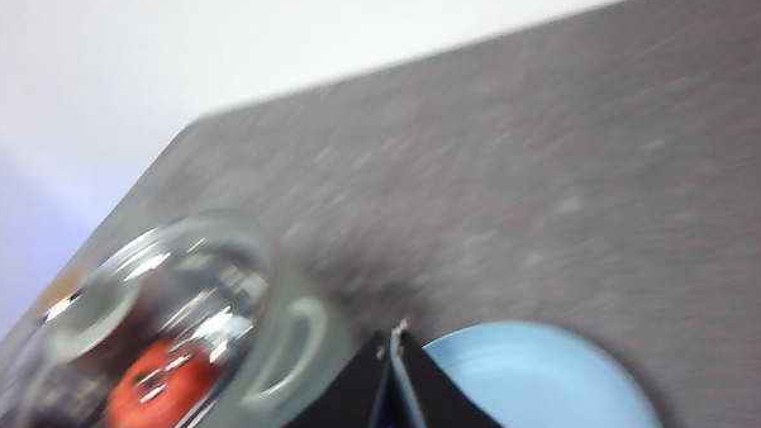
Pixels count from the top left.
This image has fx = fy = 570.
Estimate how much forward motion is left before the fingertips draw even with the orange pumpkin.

Something like 21.7 centimeters.

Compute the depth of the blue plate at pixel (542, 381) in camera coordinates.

I'd say 37.9 centimeters.

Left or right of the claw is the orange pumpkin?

Left, as far as I can tell.

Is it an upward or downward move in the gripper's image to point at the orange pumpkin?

I'd say down.

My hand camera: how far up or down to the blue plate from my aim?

Approximately 15.6 centimeters down.

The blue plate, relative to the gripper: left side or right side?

Right, no doubt.

